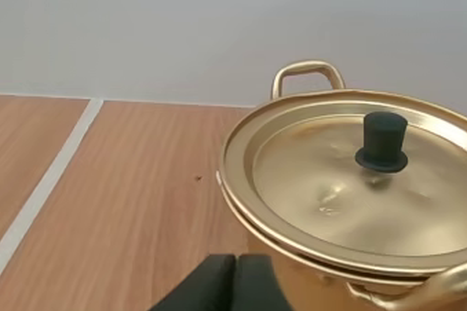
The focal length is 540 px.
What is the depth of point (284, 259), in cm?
24.3
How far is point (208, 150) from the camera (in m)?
0.43
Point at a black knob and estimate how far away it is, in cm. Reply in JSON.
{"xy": [383, 141], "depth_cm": 27.3}
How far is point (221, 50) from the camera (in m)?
0.47
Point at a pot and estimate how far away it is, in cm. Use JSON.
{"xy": [378, 230], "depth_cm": 24.6}
